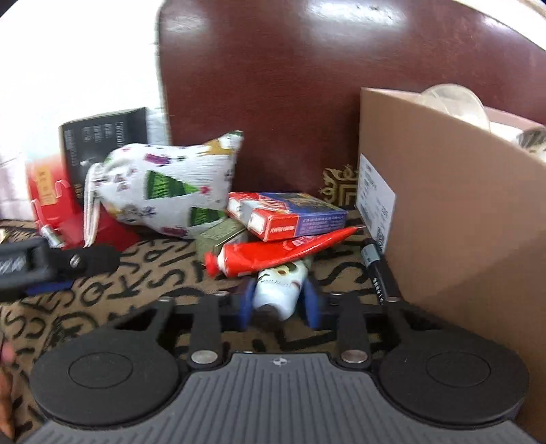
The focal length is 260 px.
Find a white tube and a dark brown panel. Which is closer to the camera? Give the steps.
White tube: at (278, 290), depth ≈ 12.7 cm
Dark brown panel: at (307, 102), depth ≈ 21.3 cm
Comparison: 12.7 < 21.3
Closer: white tube
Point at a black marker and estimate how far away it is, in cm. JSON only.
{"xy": [381, 273], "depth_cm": 15.4}
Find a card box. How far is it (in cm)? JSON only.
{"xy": [286, 214], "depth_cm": 18.3}
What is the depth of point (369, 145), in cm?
18.8
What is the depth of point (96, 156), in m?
0.209
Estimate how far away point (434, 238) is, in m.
0.103
